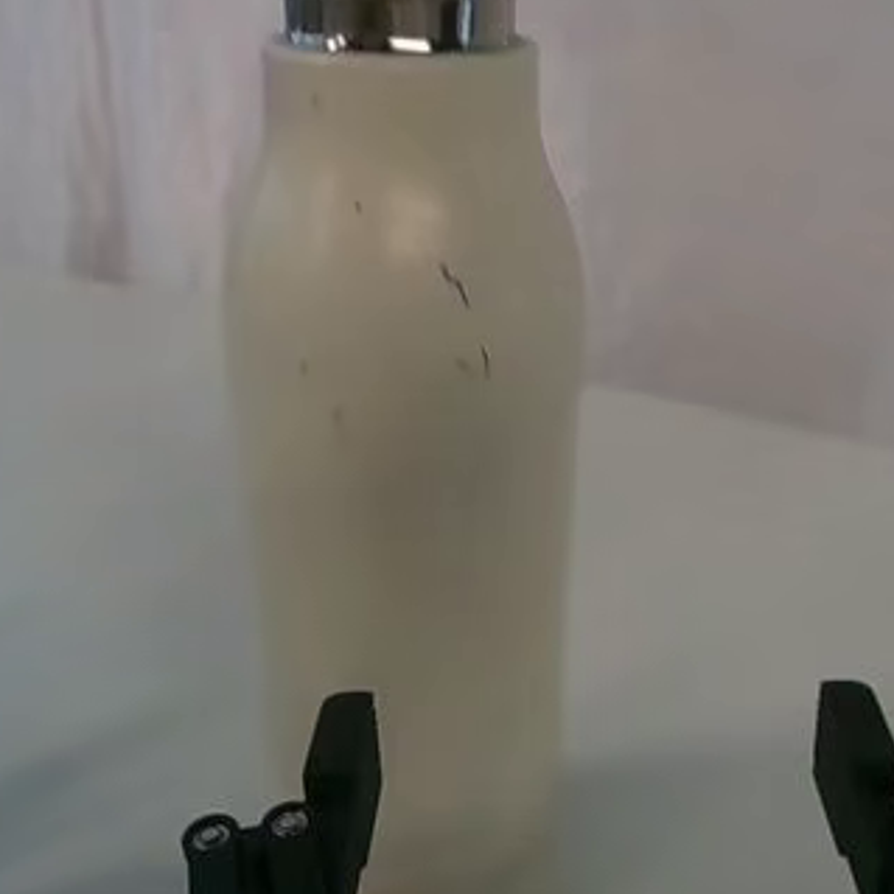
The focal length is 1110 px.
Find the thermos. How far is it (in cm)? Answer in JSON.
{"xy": [399, 404], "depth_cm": 18.4}
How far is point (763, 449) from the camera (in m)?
0.51
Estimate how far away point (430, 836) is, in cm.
22.0
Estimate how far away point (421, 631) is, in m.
0.20
